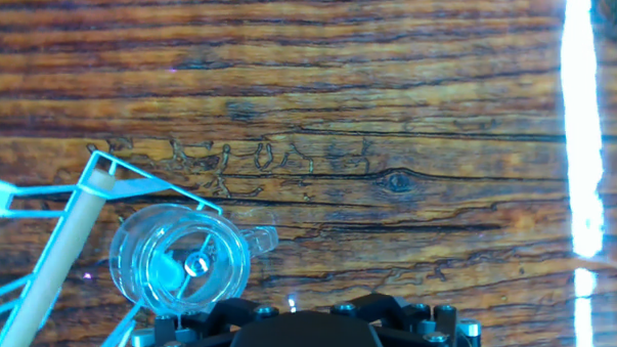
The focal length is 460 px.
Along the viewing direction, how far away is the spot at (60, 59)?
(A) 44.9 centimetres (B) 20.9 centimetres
A
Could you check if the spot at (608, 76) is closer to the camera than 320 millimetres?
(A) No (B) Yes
A
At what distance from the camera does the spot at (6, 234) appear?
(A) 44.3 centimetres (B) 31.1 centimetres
A
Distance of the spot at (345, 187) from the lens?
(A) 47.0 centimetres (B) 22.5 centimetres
A
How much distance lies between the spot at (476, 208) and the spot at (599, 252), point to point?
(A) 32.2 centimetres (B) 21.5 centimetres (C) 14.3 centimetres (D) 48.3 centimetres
C
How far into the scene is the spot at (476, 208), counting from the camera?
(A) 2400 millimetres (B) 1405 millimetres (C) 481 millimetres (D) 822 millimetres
C
